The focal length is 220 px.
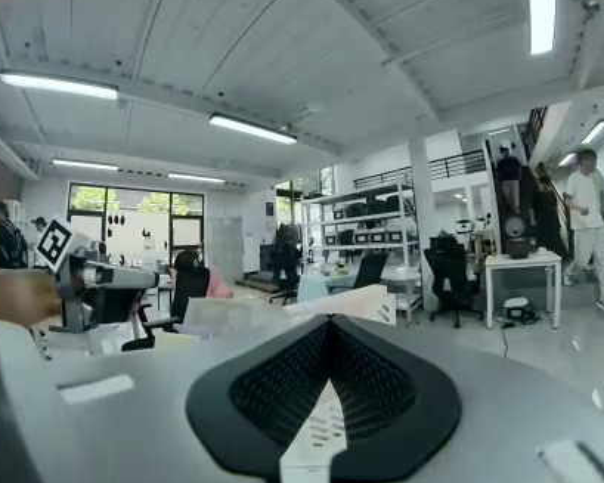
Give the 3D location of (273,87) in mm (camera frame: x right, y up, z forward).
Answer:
(-367, 1739, 2210)

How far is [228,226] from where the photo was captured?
16.334 ft

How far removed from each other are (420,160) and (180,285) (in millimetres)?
3354

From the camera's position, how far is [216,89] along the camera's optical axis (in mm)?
2165

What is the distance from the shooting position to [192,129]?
9.966ft

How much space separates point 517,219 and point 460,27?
2140mm

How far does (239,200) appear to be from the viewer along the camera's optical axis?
197.42 inches

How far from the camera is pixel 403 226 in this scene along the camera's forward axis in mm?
2629

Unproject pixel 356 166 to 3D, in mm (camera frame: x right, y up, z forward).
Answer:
(1344, 1868, 5216)

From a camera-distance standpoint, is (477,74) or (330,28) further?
(477,74)

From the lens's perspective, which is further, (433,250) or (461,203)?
(461,203)

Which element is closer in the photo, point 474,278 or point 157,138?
point 474,278

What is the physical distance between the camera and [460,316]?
7.908ft

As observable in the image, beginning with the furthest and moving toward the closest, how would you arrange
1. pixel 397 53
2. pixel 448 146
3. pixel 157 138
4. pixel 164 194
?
pixel 448 146, pixel 164 194, pixel 157 138, pixel 397 53

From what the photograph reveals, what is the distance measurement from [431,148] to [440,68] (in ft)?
20.691

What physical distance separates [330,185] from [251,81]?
338.5 centimetres

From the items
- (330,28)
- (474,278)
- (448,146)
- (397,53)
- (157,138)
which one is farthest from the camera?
(448,146)

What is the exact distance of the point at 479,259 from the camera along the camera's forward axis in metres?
3.920

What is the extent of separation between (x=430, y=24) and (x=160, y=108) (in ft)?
10.483

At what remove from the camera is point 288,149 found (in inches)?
158.23

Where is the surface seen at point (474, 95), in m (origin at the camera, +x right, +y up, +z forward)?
(2.264, 1.897, 2.034)

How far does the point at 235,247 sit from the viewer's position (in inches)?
199.15

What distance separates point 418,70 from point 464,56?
1.690 ft
